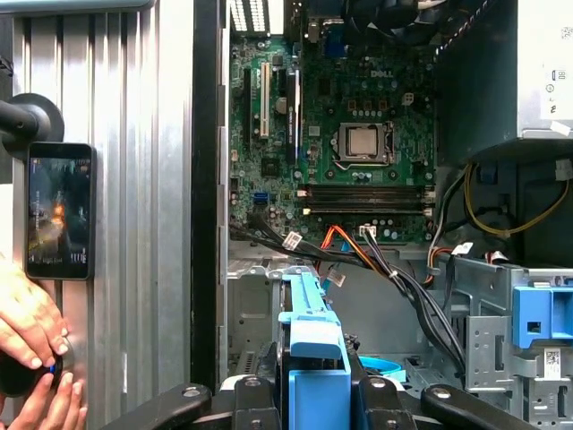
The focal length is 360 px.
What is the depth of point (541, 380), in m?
0.278
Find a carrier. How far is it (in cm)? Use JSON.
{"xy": [308, 355], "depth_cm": 11.9}
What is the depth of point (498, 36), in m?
0.307
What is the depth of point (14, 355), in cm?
37.2
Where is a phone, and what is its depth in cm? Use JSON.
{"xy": [60, 210], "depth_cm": 42.2}
